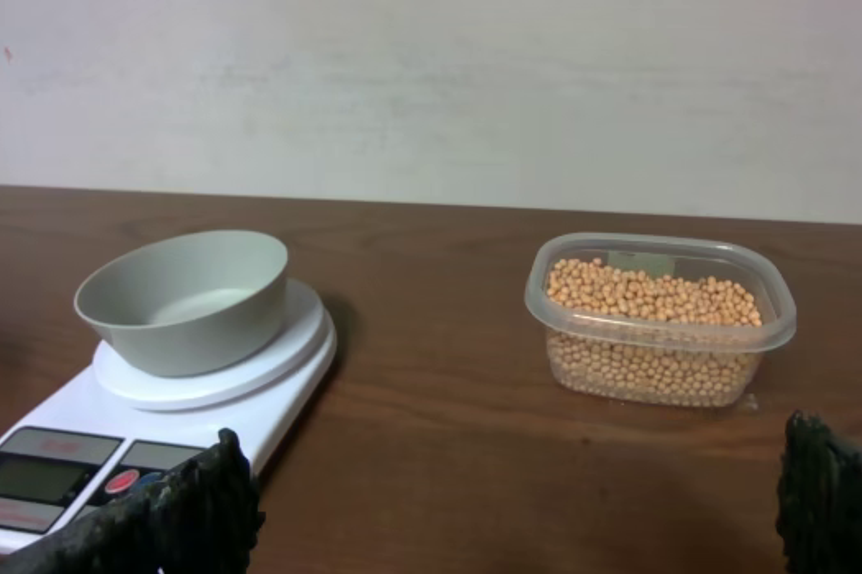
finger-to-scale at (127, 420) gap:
30.6 centimetres
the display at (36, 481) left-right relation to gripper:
left
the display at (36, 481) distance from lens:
27.7 centimetres
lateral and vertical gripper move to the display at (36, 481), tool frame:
left: 24.6 centimetres / down: 13.4 centimetres
